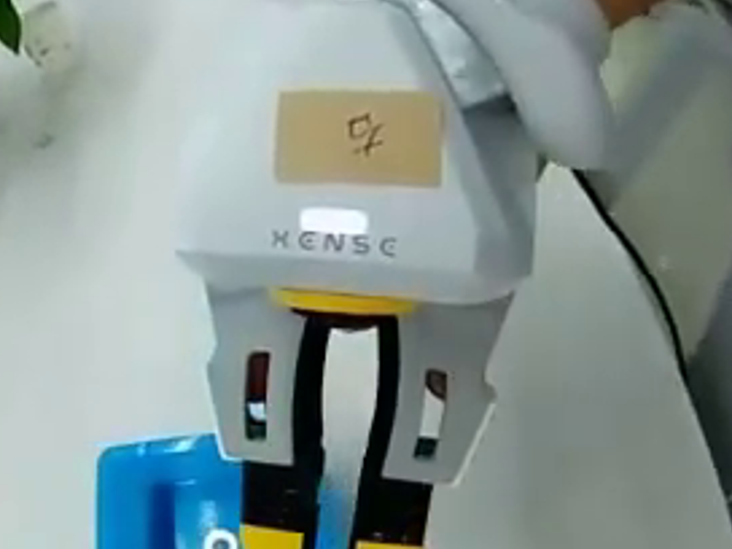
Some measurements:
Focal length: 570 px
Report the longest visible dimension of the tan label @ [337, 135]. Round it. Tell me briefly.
Around 1 inch long.

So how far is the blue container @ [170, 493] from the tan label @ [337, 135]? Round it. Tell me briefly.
About 11 inches, straight-line.

